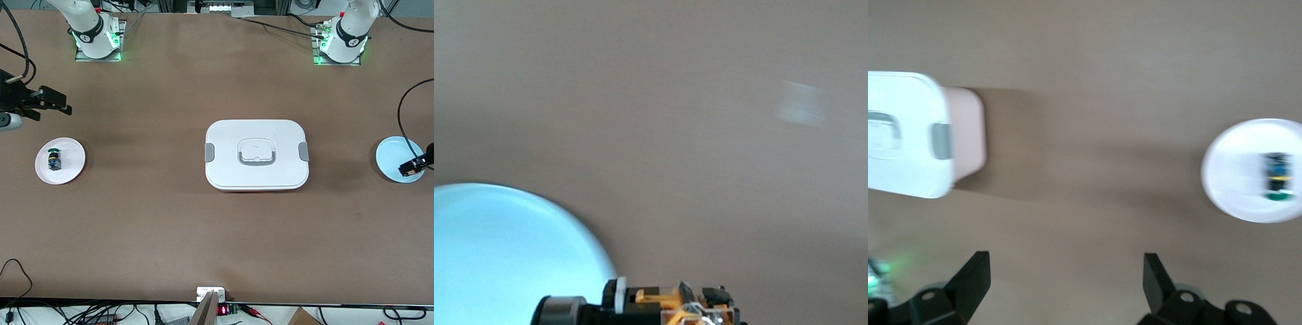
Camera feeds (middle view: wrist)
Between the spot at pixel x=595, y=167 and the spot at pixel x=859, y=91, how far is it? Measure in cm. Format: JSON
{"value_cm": 20.9}
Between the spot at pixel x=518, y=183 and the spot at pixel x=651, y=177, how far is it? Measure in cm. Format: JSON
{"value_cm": 9.6}
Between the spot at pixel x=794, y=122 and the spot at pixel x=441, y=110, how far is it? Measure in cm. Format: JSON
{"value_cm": 25.7}
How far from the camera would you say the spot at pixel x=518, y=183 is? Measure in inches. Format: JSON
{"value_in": 11.8}
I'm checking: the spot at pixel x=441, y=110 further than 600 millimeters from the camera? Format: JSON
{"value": false}
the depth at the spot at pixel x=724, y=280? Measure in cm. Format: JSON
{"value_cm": 31.6}
